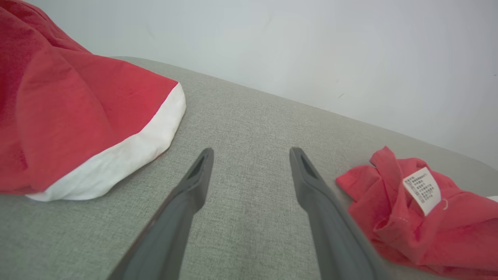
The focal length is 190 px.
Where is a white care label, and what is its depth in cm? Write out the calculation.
Pixel: (421, 185)
Opposite edges: (413, 173), (435, 205)
Apparent size = √((435 - 413)² + (205 - 173)²) = 39 px
Actual size ≈ 3.2 cm
Distance = focal length · actual size / apparent size = 190 · 3.2 / 39 = 15.6 cm
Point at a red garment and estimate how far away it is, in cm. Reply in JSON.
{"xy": [443, 243], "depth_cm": 14.9}
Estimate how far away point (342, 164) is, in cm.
26.4
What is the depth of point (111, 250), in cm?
13.4
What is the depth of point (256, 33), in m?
0.522
